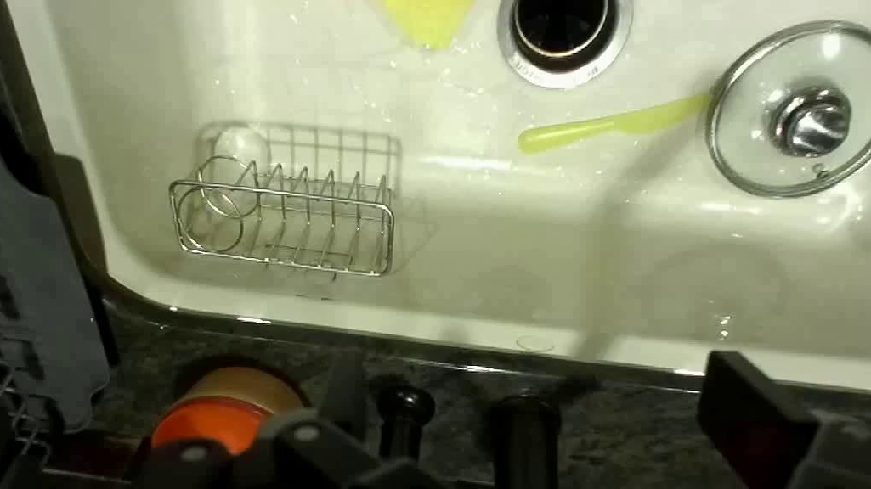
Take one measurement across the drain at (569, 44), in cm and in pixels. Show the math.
Physical span: about 10.3 cm
Opposite edges: (500, 44), (623, 44)
Apparent span = 623 - 500 = 123 px
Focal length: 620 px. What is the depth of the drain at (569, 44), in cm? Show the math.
Distance from the camera = focal length * physical span / apparent span = 620 * 10.3 / 123 = 51.9 cm
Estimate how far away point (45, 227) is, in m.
0.43
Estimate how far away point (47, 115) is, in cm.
42.7
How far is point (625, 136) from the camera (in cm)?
57.8
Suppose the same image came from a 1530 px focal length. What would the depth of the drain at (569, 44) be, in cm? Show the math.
Distance from the camera = focal length * physical span / apparent span = 1530 * 10.3 / 123 = 128.1 cm
